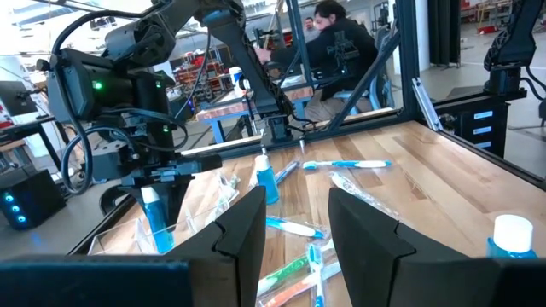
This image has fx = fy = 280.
the spot at (435, 259) distance to camera (cm): 6
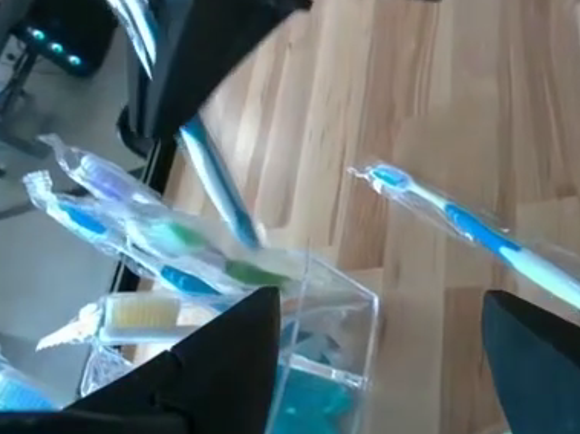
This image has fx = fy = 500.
the spot at (40, 90) distance to camera (cm): 376
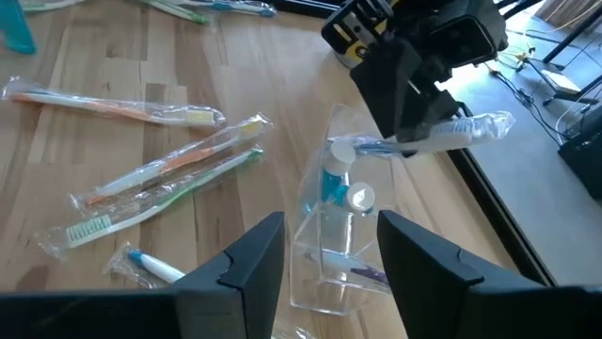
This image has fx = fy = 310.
the spot at (557, 88) distance to camera (cm): 273
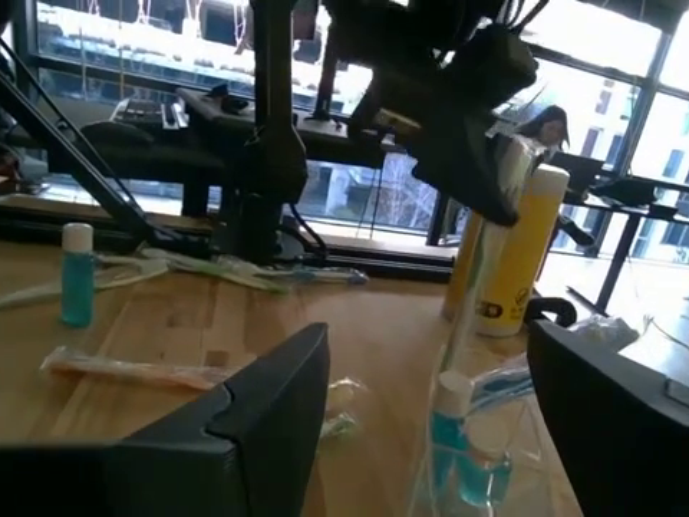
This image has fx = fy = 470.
the spot at (175, 79) distance to camera (cm): 308
